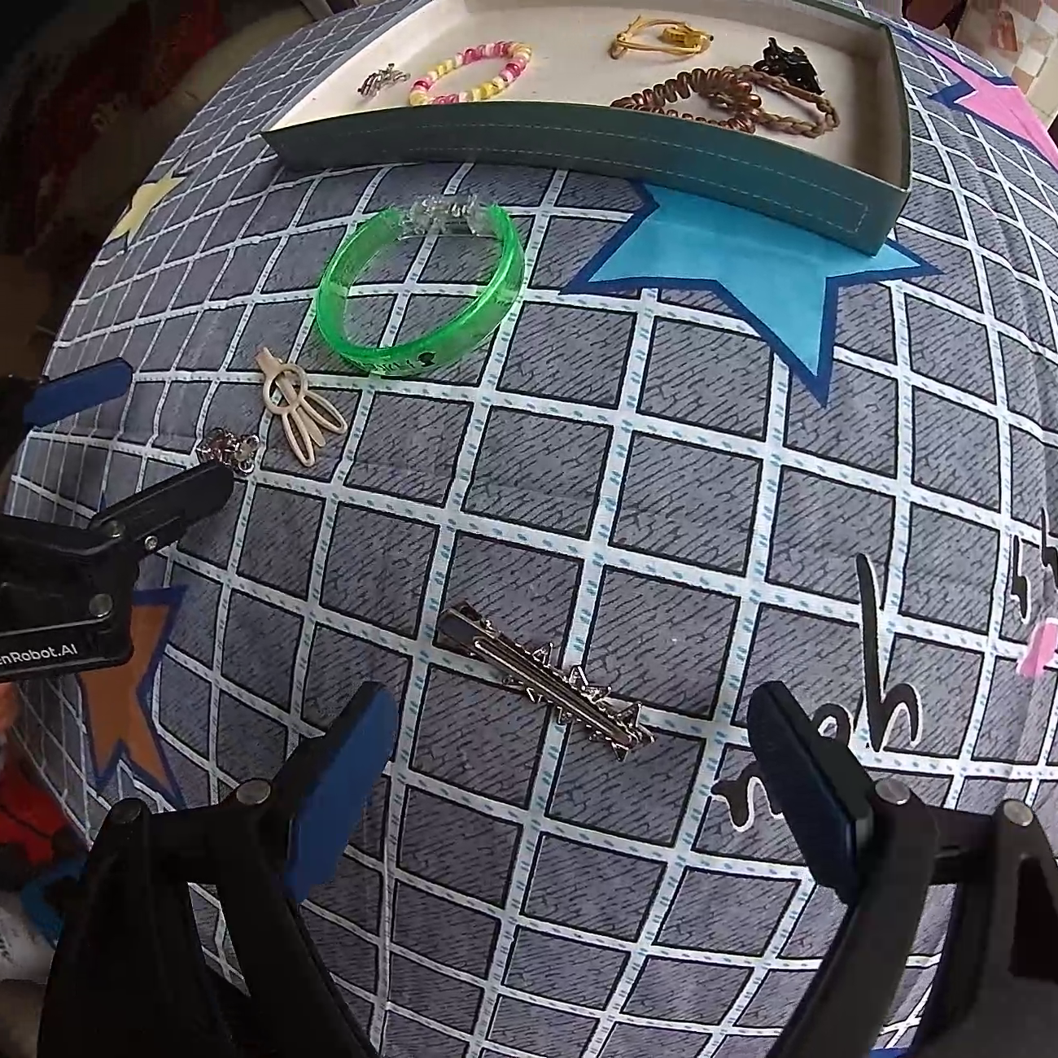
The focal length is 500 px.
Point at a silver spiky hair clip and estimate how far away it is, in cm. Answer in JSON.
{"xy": [543, 676], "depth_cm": 13.3}
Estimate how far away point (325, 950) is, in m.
0.14
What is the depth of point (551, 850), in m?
0.13
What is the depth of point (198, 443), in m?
0.17
